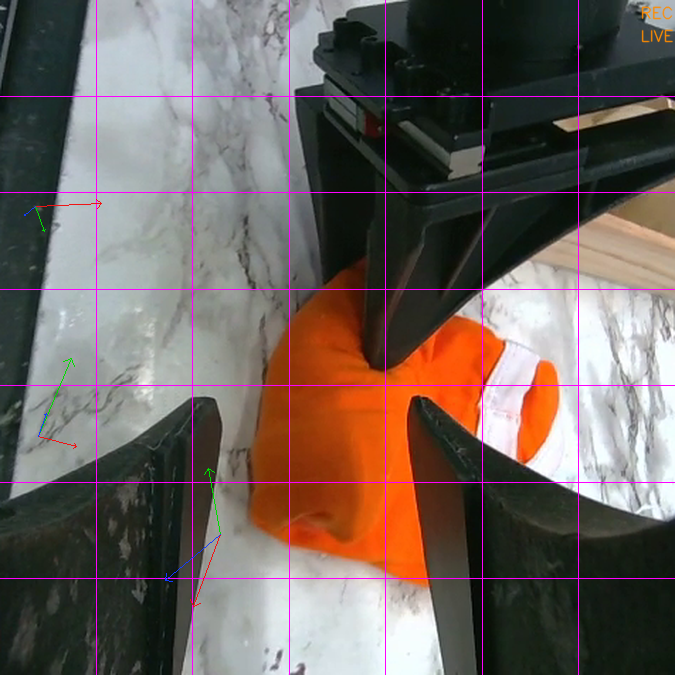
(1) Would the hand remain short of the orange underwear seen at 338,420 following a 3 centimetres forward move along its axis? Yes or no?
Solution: No
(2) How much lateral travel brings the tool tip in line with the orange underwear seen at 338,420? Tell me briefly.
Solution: I'd say 0.7 centimetres right.
